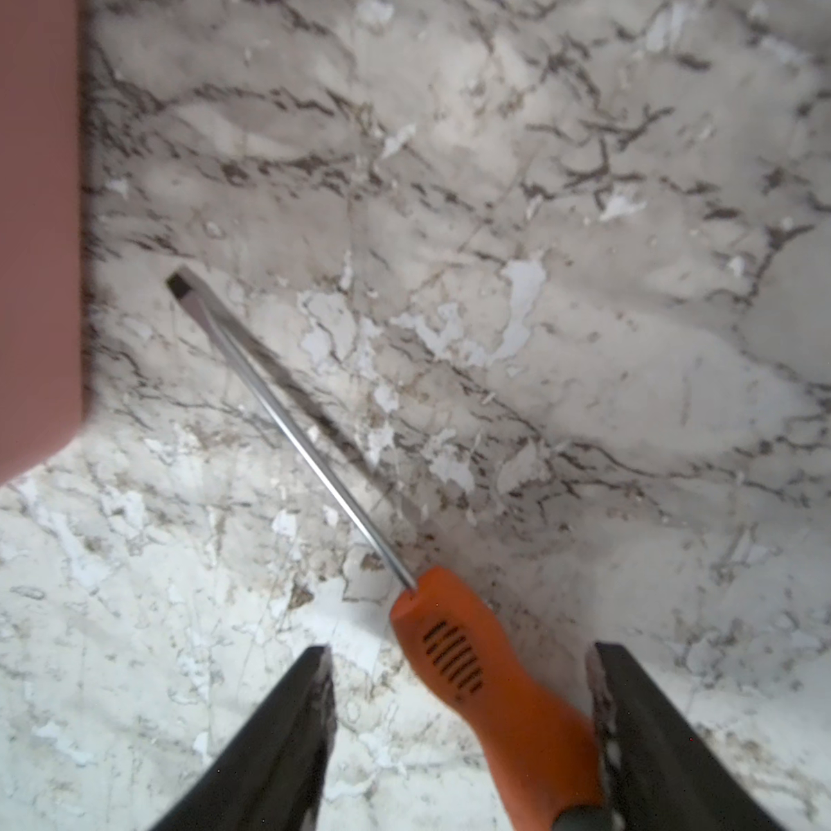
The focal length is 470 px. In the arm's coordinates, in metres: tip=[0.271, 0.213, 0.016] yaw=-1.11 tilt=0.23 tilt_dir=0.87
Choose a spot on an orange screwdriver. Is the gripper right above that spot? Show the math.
Orange screwdriver: at (538, 739)
Where the gripper would land: (452, 678)
Gap right in the image ≈ 0.017 m
Gap up in the image ≈ -0.003 m
Image right, in the arm's axes = (cos(yaw), sin(yaw)) = (cos(-1.11), sin(-1.11)) = (0.445, -0.896)
Image up, in the arm's axes = (-sin(yaw), cos(yaw)) = (0.896, 0.445)
Move = gap right × image right + gap up × image up = 0.017 × (0.445, -0.896) + (-0.003) × (0.896, 0.445) = (0.005, -0.017) m
Goal = tip + move = (0.271, 0.213) + (0.005, -0.017) = (0.276, 0.196) m
Length of the move = √(0.005² + (-0.017)²) = 0.018 m
Lined up (within 0.02 m)? 0.018 < 0.02, so yes
